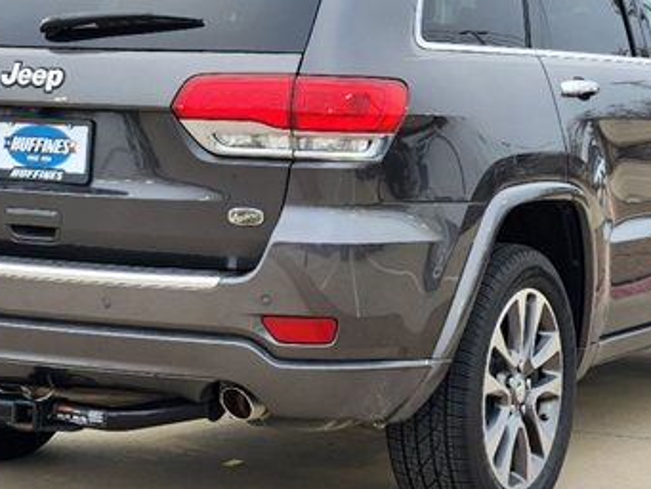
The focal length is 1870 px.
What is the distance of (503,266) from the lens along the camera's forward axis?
511 centimetres

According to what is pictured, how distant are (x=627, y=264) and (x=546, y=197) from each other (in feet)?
2.31

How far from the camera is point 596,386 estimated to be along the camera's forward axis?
7.42 meters

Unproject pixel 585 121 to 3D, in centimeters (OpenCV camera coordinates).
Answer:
(78, -37, 559)

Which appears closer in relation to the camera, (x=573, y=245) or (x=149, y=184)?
(x=149, y=184)

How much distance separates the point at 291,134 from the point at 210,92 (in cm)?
23

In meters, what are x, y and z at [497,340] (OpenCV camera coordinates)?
(0.47, 0.26, 5.16)

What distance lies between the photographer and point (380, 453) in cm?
620

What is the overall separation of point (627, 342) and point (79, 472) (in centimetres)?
179

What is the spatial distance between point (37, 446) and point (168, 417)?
1331mm

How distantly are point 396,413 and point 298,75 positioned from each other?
92 centimetres

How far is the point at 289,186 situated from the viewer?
4.64m

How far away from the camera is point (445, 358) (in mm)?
4873

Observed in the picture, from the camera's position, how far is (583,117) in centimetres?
558

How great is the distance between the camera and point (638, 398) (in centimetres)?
722

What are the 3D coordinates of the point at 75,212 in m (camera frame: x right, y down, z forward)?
(-0.64, -0.08, 4.83)

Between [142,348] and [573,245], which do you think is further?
[573,245]

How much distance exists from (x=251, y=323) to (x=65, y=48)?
36.1 inches

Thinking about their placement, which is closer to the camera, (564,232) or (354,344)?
(354,344)

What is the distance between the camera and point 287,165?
464 centimetres

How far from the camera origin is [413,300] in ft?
15.6
